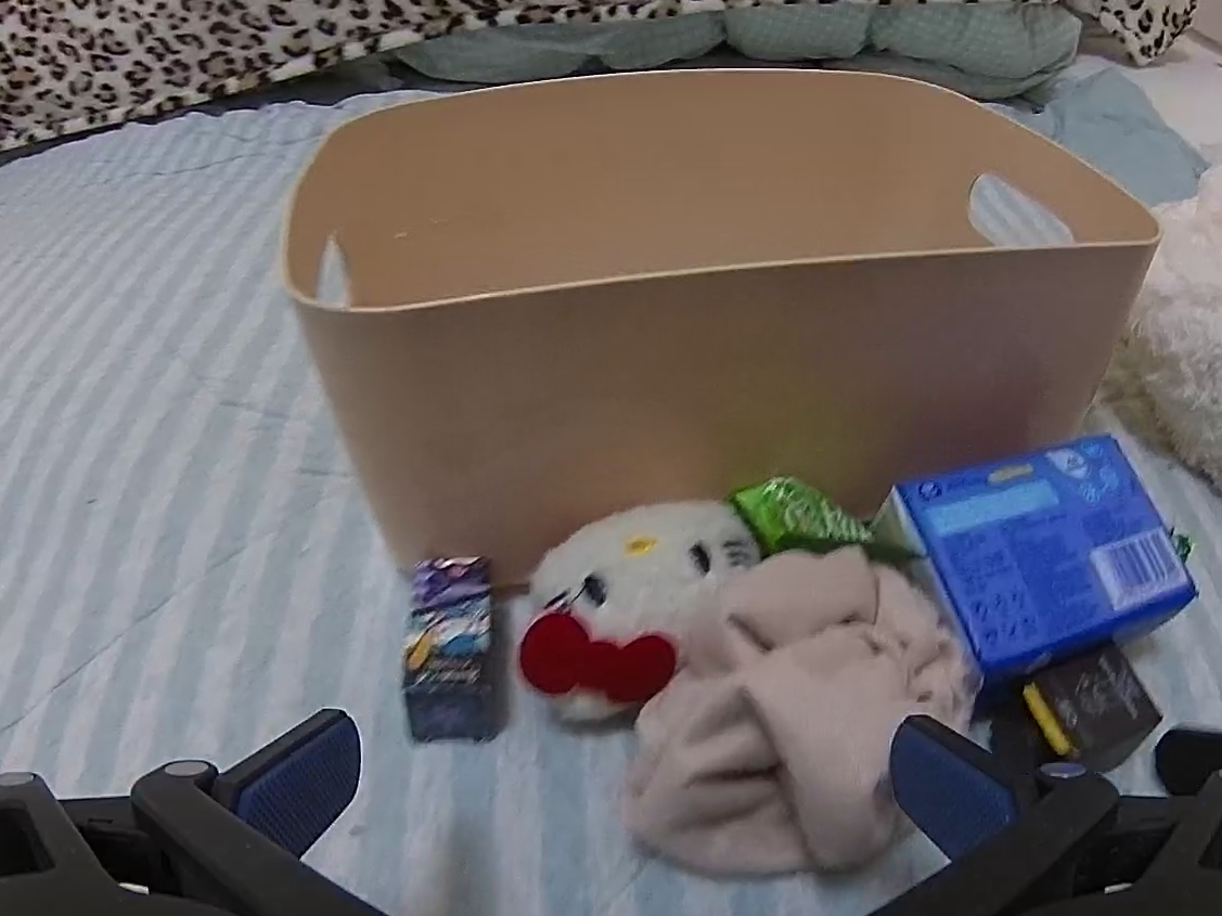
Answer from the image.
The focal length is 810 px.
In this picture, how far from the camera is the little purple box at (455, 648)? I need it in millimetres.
The distance from the camera to the little purple box at (455, 648) is 218 mm.

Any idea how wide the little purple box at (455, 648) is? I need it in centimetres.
The real-world width of the little purple box at (455, 648) is close to 2.6 cm.

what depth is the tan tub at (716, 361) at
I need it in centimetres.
The tan tub at (716, 361) appears at a camera distance of 20.4 cm.

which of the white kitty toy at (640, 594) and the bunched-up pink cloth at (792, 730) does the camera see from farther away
As for the white kitty toy at (640, 594) and the bunched-up pink cloth at (792, 730), the farther away is the white kitty toy.

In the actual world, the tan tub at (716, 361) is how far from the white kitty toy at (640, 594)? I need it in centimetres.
A straight line from the tan tub at (716, 361) to the white kitty toy at (640, 594) would be 6.3 cm long.

